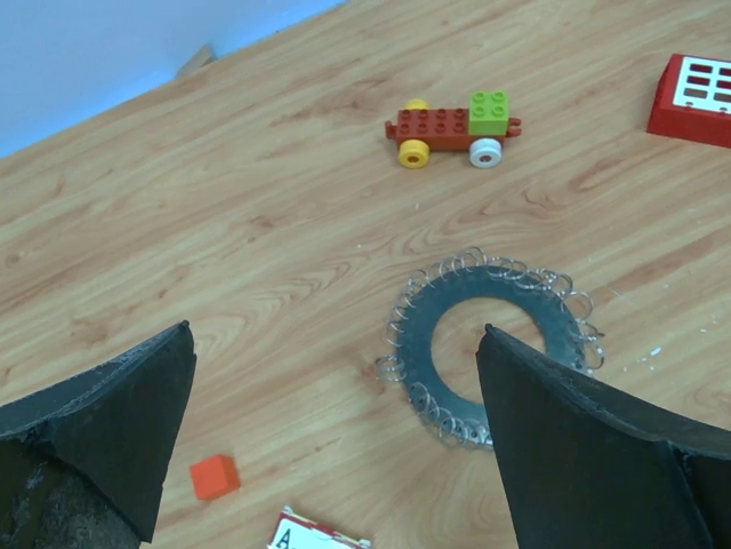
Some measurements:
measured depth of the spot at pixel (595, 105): 47 cm
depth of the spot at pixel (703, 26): 49 cm
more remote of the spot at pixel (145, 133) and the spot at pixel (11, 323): the spot at pixel (145, 133)
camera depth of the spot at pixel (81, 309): 45 cm
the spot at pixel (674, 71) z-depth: 43 cm
